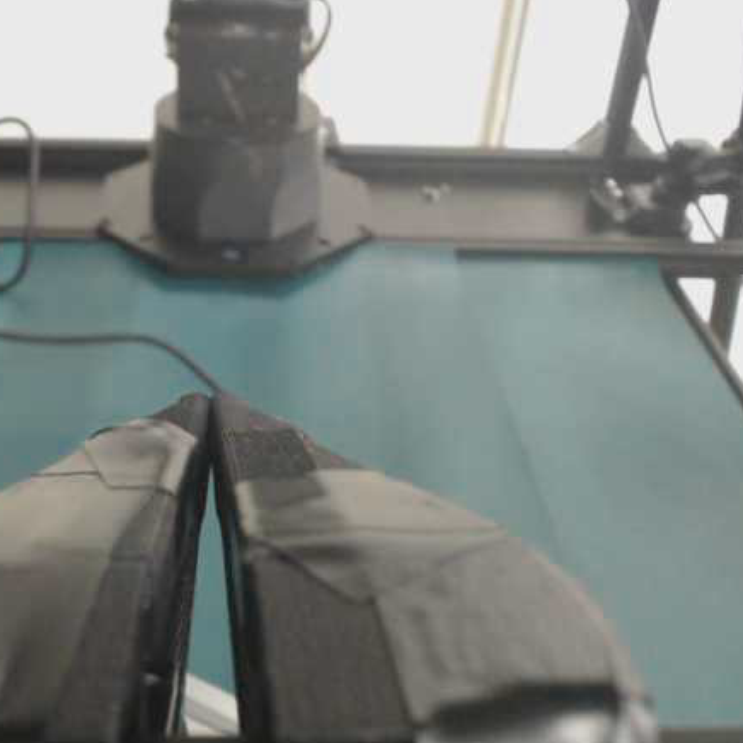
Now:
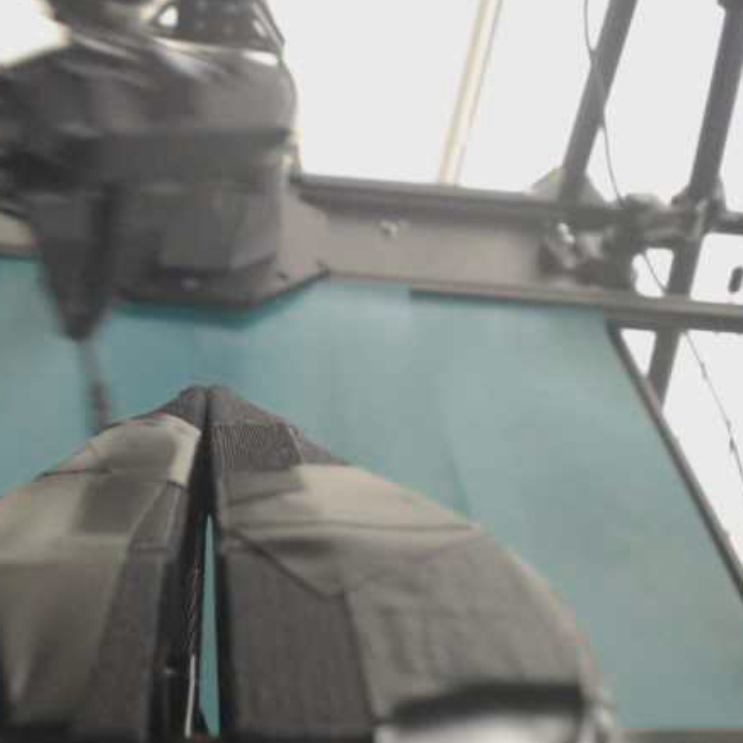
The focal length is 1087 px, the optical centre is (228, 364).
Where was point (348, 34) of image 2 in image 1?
[380, 11]
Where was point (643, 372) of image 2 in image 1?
[704, 318]
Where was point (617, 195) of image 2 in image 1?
[665, 142]
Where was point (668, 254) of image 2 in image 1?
[723, 200]
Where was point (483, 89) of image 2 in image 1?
[521, 57]
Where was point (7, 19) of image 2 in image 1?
[38, 20]
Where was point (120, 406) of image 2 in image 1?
[164, 378]
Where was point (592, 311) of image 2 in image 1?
[646, 260]
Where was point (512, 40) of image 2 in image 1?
[548, 5]
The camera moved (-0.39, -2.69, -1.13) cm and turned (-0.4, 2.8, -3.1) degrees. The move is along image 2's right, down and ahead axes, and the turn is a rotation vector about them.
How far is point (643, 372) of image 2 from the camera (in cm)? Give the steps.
Same point in image 1: (704, 318)
Lens distortion: small
Without the rotation = (704, 318) rotated by (0.4, -2.8, 3.1) degrees = (644, 335)
Parallax in y = 335 - 372 = -37 px
Pixels from centre = 335 - 364 = -29 px
Depth = (focal length * move down - pixels from centre * move ahead) / parallax = (1087 * (-2.69) - (-29) * (-1.13)) / (-37) = (-2924.03 - 32.77) / (-37) = -2956.8 / (-37) = 79.9 cm
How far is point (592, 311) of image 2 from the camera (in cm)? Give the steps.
Same point in image 1: (646, 260)
Lens distortion: small
Without the rotation = (646, 260) rotated by (0.4, -2.8, 3.1) degrees = (591, 275)
Parallax in y = 275 - 311 = -36 px
Pixels from centre = 275 - 364 = -89 px
Depth = (focal length * move down - pixels from centre * move ahead) / parallax = (1087 * (-2.69) - (-89) * (-1.13)) / (-36) = (-2924.03 - 100.57) / (-36) = -3024.6 / (-36) = 84.0 cm
